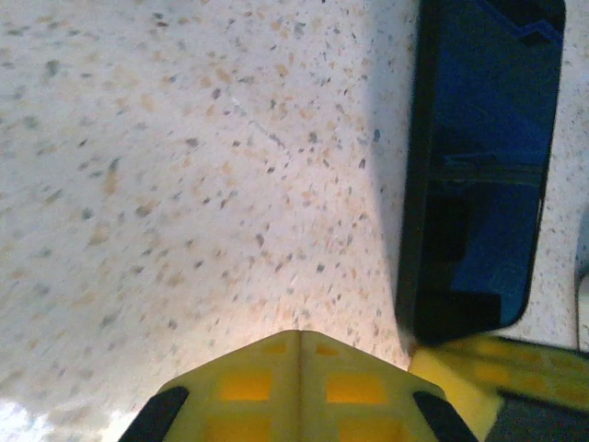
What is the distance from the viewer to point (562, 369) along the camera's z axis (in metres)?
0.130

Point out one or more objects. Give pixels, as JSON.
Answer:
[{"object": "black glass-fronted phone", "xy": [479, 183]}]

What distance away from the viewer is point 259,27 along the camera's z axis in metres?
0.107

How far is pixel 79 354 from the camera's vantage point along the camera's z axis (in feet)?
0.311

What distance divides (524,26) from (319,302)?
143mm

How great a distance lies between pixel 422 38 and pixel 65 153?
12.5 cm

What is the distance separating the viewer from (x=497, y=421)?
0.373 ft

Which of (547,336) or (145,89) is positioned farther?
(547,336)

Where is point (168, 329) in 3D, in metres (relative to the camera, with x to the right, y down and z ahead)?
(-0.037, 0.032, 0.105)

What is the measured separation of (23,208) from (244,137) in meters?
0.060

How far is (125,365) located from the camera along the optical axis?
3.96 inches

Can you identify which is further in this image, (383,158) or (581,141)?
(581,141)

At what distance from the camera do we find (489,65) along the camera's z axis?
0.141m

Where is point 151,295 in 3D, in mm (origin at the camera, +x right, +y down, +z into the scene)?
(-41, 21, 102)

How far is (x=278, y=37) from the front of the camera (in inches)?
4.32

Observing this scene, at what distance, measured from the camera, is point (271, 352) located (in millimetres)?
79

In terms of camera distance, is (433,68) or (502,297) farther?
(502,297)

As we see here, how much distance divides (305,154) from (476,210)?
0.259ft
